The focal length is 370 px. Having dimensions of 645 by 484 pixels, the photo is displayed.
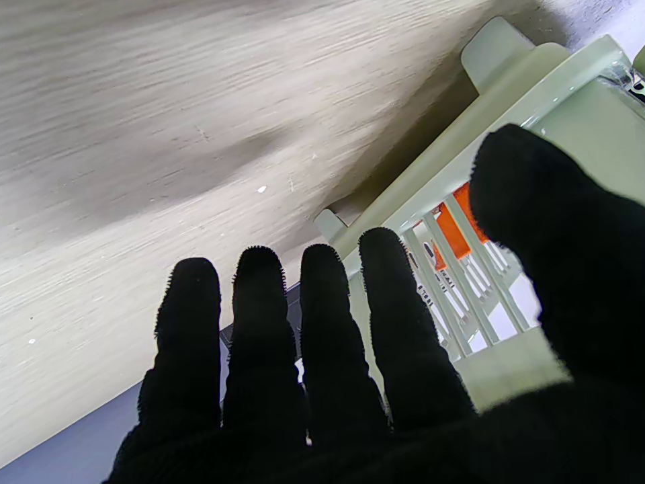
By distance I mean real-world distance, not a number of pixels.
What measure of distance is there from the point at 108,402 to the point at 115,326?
0.306 meters

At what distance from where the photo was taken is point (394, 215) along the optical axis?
25.1cm

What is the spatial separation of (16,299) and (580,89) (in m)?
0.288

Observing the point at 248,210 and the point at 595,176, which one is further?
the point at 248,210

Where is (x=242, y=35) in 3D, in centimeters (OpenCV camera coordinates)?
(-2.5, -6.6, 11.6)

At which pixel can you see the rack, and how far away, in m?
(606, 134), 0.174 m

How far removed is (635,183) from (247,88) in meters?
0.176

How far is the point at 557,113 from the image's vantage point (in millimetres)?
188

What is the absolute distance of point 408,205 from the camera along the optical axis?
243 mm

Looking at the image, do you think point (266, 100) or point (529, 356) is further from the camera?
point (529, 356)

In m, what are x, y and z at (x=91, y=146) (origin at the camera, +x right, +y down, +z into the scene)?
(-0.074, -0.030, 0.117)

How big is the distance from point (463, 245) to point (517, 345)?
0.218 feet

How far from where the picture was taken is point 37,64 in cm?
8.6

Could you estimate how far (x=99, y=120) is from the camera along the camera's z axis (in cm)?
11.0

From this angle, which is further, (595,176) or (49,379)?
(49,379)

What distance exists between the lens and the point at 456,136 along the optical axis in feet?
0.713

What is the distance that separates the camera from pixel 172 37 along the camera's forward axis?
10.2 cm

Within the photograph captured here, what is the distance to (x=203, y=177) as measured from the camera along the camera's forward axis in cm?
17.1
